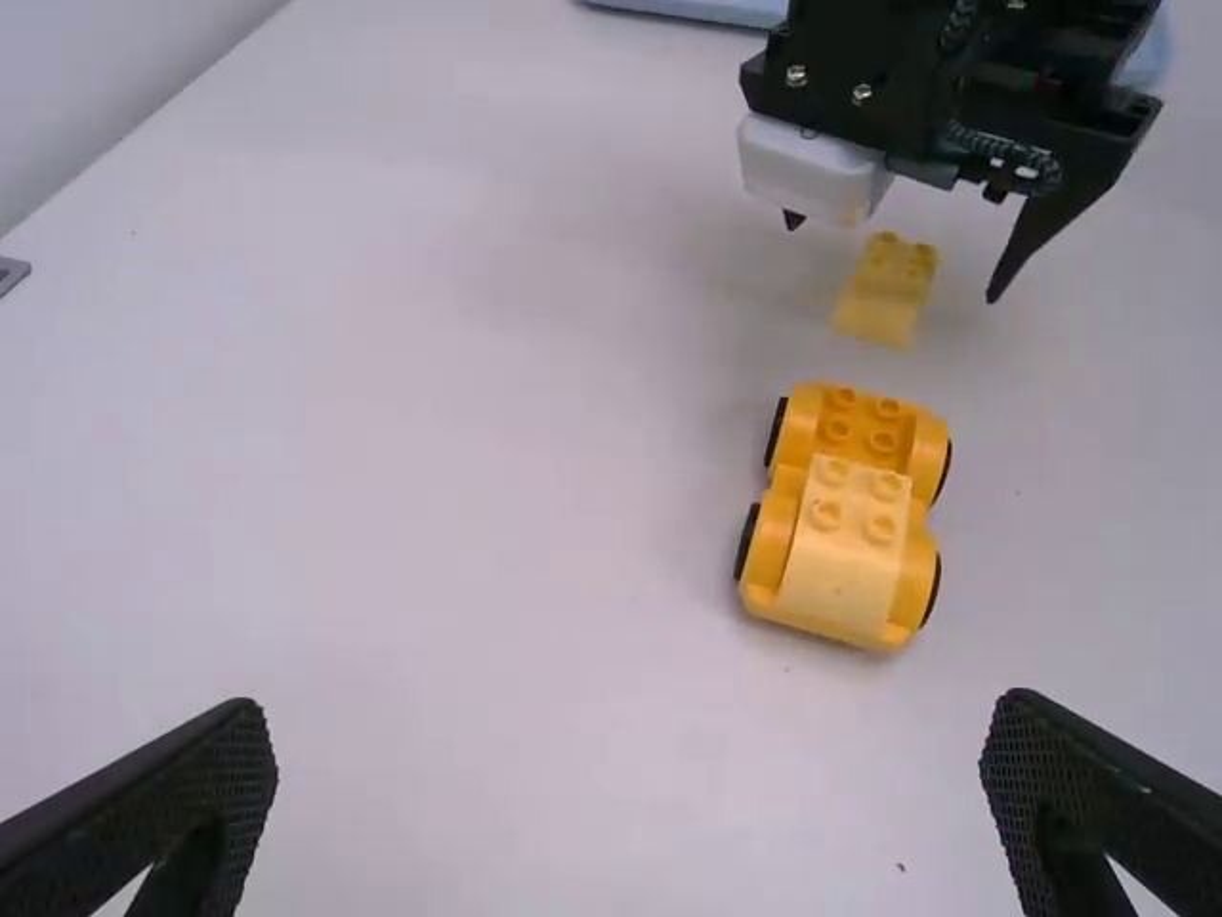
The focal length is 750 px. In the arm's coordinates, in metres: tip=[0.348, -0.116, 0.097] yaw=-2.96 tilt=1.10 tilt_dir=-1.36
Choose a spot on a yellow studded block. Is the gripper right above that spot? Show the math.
Yellow studded block: pixel (884, 297)
Spot straight below the gripper: (659, 889)
Gap right in the picture: about 0.100 m
Gap up in the picture: about 0.213 m
Picture right, in the arm's axes = (cos(yaw), sin(yaw)) = (cos(-2.96), sin(-2.96)) = (-0.984, -0.181)
Picture up, in the arm's axes = (-sin(yaw), cos(yaw)) = (0.181, -0.984)
Move = gap right * picture right + gap up * picture up = 0.100 * (-0.984, -0.181) + 0.213 * (0.181, -0.984) = (-0.060, -0.228) m
New position = tip + move = (0.348, -0.116) + (-0.060, -0.228) = (0.288, -0.344) m
Length of the move = sqrt((-0.060)^2 + (-0.228)^2) = 0.236 m
Lined up (within 0.02 m)? 0.236 >= 0.02, so no
